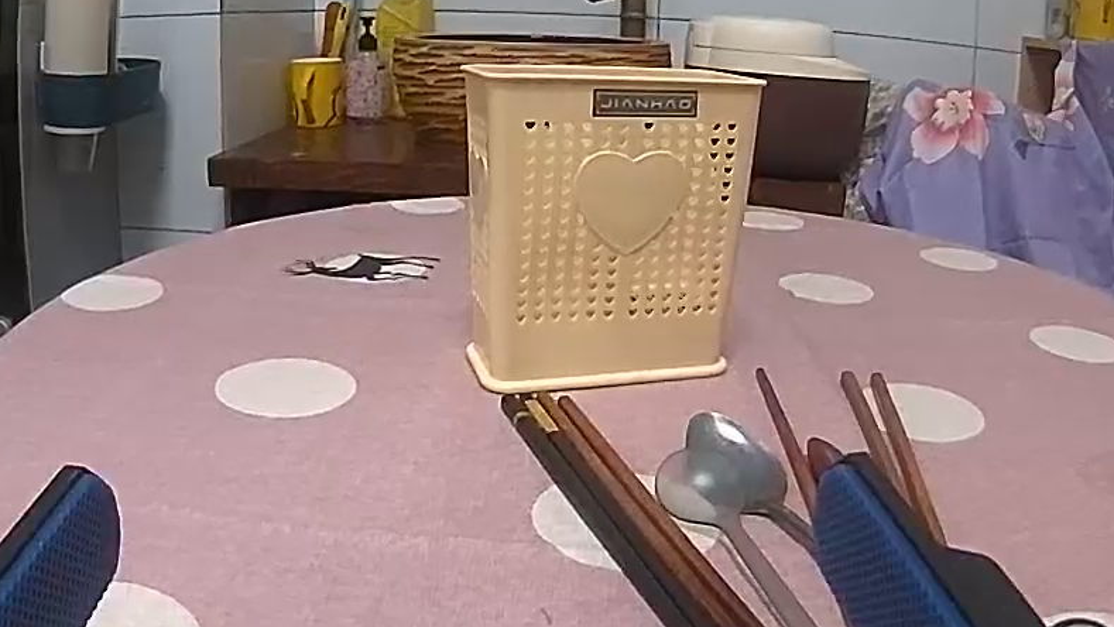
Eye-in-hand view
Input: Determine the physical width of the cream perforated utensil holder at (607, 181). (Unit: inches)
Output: 5.4 in.
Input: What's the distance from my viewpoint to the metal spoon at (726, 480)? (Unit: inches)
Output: 12.7 in.
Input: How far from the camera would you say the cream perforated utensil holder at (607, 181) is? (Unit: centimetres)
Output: 40.8 cm.
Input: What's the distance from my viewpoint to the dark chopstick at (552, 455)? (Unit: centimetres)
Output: 35.6 cm.
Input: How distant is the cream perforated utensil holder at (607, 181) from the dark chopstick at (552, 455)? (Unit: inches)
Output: 5.2 in.
